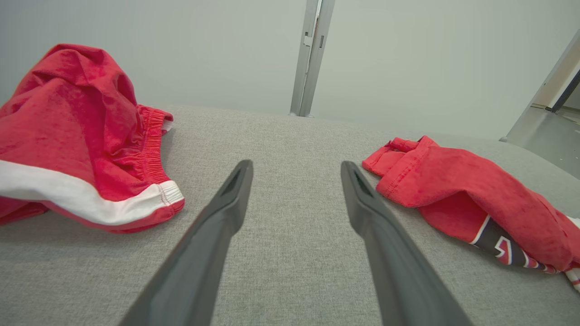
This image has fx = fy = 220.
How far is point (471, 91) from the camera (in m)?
0.842
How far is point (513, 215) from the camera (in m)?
0.198
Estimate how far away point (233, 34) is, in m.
0.642
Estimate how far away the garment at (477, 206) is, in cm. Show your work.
Real span ≈ 8.2 cm
Edges: (461, 239), (499, 167)
Apparent span = √((499 − 461)² + (239 − 167)²) = 81 px
Depth = focal length × real span / apparent span = 220 × 8.2 / 81 = 22.3 cm
